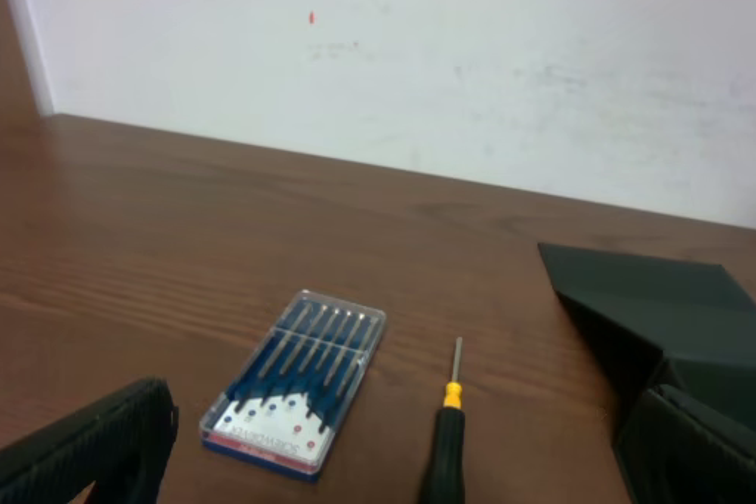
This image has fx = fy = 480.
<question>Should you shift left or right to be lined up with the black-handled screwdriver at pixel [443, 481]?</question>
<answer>right</answer>
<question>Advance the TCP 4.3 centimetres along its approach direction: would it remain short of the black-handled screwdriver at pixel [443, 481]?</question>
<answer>yep</answer>
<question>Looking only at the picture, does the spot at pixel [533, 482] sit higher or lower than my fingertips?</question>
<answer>lower</answer>
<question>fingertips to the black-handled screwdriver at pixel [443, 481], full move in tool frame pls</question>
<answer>right: 1.8 centimetres, down: 15.1 centimetres and forward: 9.7 centimetres</answer>
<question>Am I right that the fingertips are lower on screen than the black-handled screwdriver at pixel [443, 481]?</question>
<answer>nope</answer>
